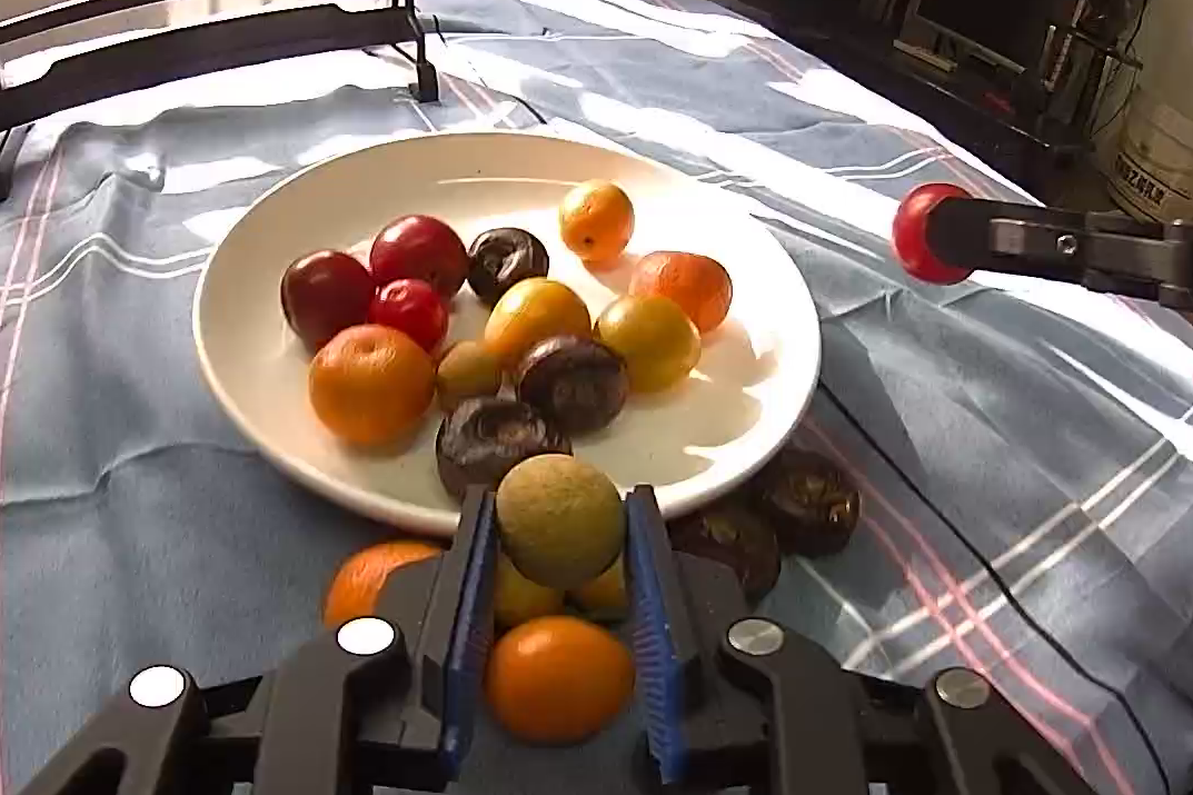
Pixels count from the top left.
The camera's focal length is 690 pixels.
**Question:** Is the strip of image to the left of the large orange @ (370, 385) narrower than the strip to its right?
**Answer:** yes

**Question:** Asked which side of the large orange @ (370, 385) the yellow fruit @ (654, 335) is on, which answer would be a lie, left or right?
**Answer:** left

